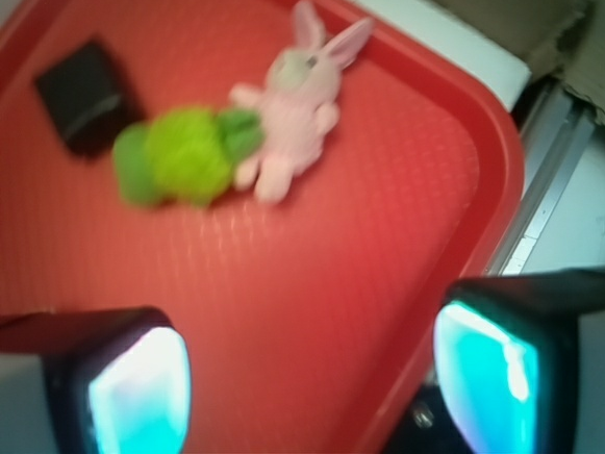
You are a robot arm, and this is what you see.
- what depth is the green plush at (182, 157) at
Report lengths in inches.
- About 5.6 inches
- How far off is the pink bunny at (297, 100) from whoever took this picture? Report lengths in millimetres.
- About 155 millimetres
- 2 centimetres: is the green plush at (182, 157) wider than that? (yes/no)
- Yes
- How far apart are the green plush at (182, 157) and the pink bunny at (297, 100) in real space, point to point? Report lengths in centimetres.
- About 5.6 centimetres
